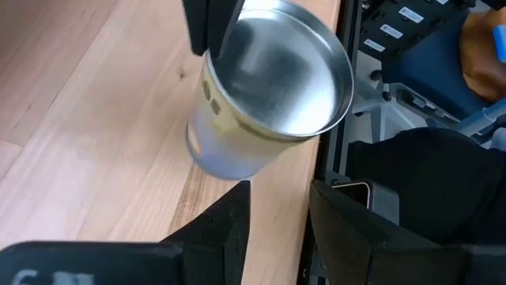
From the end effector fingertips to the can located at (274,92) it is 41 millimeters.
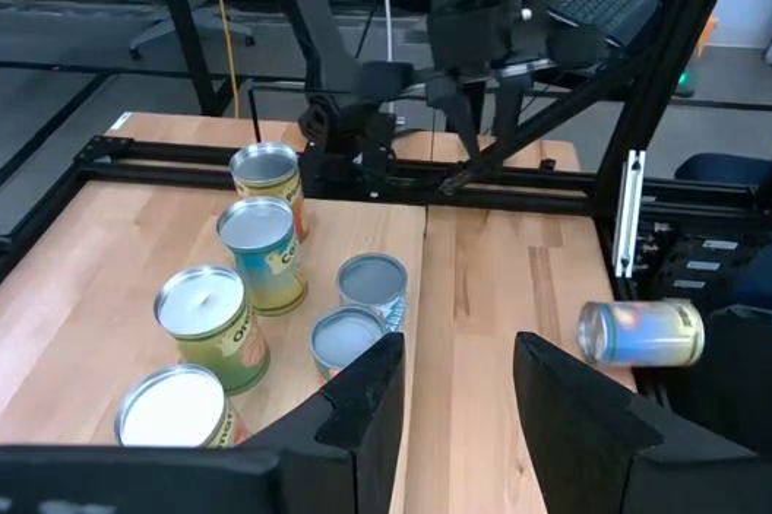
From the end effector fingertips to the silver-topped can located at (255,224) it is 351 millimeters.
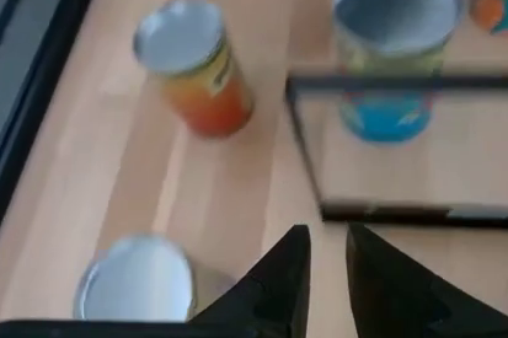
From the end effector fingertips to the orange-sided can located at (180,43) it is 218 millimeters.
